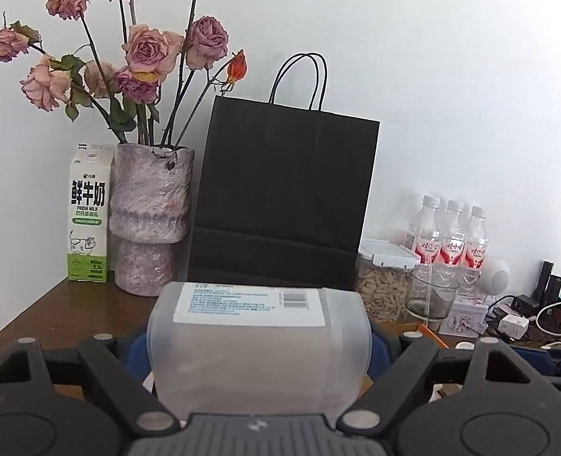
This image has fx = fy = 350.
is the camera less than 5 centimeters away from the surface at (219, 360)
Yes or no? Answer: no
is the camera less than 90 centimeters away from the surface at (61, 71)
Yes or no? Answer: yes
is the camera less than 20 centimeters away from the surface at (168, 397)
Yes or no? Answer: yes
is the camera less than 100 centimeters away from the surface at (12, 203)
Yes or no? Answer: yes
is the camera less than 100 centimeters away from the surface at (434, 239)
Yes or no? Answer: yes
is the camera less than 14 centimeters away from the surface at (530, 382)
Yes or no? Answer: yes
